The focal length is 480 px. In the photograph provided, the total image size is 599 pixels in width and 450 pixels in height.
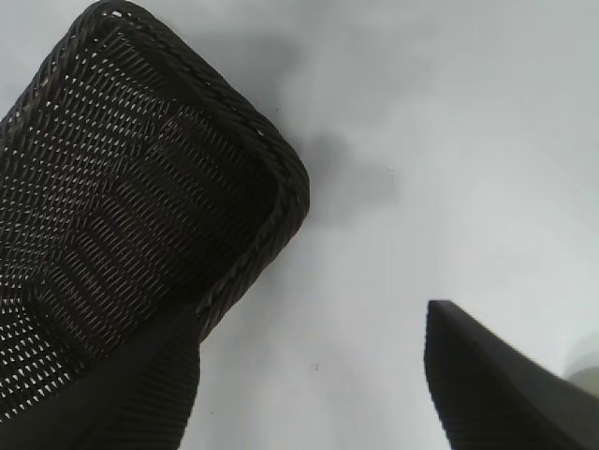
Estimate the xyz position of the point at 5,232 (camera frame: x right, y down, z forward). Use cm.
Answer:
(-19.8, 1.2, 32.3)

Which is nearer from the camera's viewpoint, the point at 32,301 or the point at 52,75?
the point at 52,75

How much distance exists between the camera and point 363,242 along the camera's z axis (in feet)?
1.055

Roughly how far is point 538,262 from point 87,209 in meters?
0.312

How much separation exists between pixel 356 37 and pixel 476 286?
0.187 m

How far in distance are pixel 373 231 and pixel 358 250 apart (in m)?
0.017

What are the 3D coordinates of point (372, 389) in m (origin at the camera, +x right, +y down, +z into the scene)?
(0.045, 0.113, 0.311)

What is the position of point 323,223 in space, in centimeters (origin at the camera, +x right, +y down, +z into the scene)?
(1.4, 0.6, 33.1)

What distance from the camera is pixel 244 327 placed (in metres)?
0.339

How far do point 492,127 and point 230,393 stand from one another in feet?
0.819

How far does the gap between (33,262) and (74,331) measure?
62mm

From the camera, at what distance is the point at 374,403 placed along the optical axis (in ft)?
1.015

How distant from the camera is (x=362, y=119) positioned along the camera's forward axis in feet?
1.085

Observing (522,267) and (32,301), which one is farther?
(32,301)

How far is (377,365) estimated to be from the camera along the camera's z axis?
0.311 m

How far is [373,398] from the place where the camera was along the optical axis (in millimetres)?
310

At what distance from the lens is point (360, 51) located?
0.337 metres

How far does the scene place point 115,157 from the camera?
353 millimetres

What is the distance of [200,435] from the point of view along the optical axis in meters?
0.340

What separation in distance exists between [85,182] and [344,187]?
18.6cm
